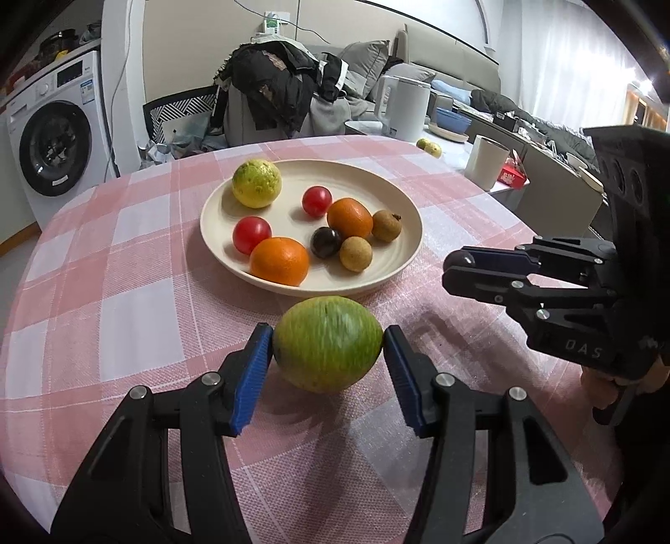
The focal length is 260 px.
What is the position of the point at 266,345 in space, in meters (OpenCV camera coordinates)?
(-0.028, 0.038, 0.110)

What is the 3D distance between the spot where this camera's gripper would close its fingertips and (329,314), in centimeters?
2.4

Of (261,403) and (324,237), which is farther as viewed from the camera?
(324,237)

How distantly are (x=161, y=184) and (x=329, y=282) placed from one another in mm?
277

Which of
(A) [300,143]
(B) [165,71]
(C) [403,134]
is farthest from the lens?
(B) [165,71]

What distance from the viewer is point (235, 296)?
179 mm

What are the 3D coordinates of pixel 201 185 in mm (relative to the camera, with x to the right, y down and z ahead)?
(-161, -96, 289)

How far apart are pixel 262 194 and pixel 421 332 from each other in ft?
0.58

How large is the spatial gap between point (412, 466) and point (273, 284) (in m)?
0.14

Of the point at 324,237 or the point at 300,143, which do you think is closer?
the point at 324,237

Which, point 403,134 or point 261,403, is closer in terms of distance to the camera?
point 261,403

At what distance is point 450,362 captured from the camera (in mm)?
154

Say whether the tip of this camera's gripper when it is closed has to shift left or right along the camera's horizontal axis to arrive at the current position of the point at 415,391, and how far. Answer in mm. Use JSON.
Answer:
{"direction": "right", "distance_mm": 31}

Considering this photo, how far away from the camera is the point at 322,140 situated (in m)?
0.43

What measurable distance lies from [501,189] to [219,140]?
148.2 centimetres

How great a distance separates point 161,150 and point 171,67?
64.1 cm

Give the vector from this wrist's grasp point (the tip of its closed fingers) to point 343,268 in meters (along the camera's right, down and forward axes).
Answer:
(0.012, -0.029, 0.073)

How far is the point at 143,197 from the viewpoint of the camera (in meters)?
0.27

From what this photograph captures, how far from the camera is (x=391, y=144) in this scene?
1.488ft

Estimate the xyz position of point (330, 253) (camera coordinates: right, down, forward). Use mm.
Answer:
(2, -6, 197)

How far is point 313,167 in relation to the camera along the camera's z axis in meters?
0.29

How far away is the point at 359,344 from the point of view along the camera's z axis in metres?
0.11

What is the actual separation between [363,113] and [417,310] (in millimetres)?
1255

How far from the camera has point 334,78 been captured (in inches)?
39.82

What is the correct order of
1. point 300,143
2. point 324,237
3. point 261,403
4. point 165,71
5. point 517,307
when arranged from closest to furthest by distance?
point 517,307, point 261,403, point 324,237, point 300,143, point 165,71

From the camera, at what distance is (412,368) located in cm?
8.9

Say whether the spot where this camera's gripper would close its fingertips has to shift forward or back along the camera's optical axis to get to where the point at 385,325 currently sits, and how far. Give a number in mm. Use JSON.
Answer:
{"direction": "forward", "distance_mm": 42}
